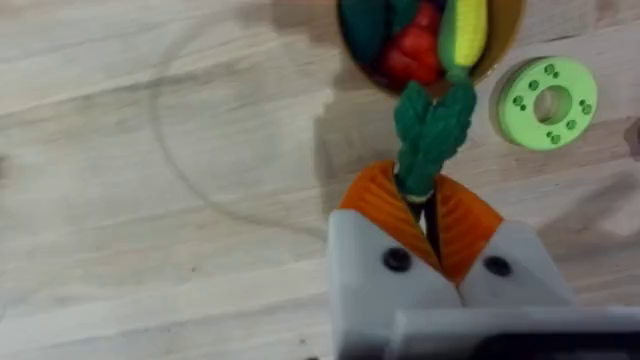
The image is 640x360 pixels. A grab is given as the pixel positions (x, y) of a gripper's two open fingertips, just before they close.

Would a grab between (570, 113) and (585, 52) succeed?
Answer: No

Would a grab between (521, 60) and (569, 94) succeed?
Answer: No

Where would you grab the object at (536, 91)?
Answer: [[538, 108], [552, 46]]

